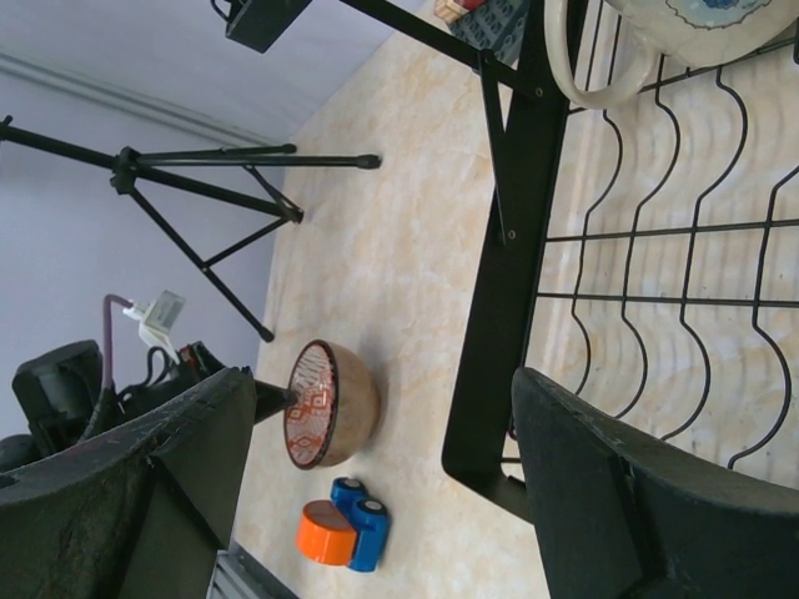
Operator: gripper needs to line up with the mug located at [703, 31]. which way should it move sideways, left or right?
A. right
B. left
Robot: A.
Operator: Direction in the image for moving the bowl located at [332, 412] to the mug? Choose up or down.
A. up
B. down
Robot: A.
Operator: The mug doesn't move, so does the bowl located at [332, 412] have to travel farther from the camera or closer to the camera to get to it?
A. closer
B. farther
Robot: A.
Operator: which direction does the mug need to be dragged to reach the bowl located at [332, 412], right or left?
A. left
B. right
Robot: A.
